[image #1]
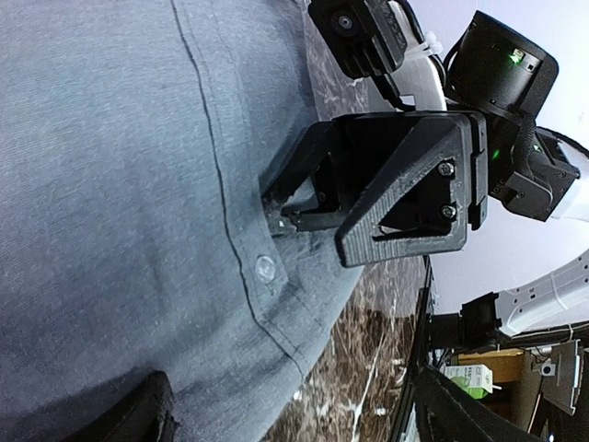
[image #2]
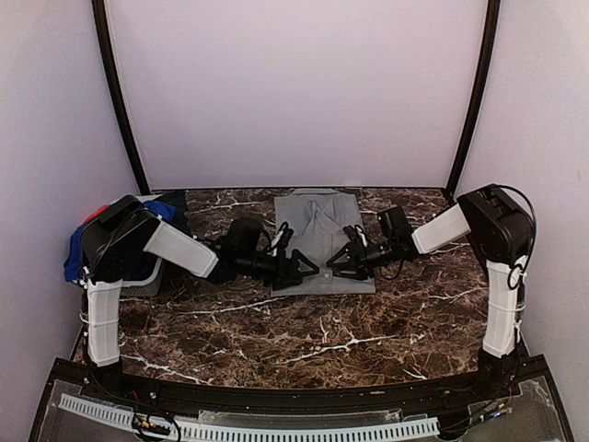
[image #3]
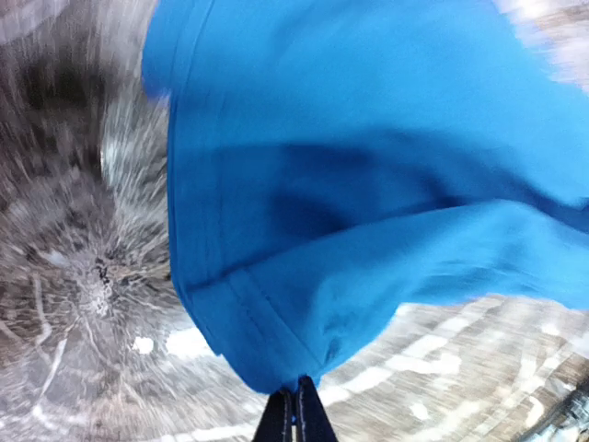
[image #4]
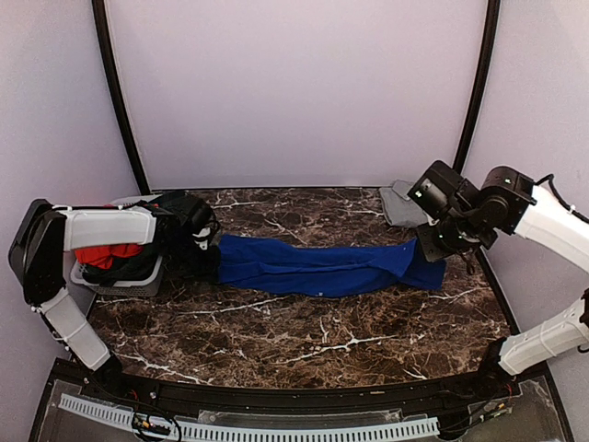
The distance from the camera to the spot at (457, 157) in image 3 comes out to 5.9 in.
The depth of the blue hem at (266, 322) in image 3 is 4.8 in.
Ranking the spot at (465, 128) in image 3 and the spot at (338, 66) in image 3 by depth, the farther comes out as the spot at (465, 128) in image 3.
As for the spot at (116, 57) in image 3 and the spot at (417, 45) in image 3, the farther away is the spot at (417, 45) in image 3.
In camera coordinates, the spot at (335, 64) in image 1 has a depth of 13.1 in.
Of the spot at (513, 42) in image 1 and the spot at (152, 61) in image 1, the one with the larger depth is the spot at (513, 42) in image 1.
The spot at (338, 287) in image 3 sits 5.2 in from the camera.
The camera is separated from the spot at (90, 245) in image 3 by 4.5 in.
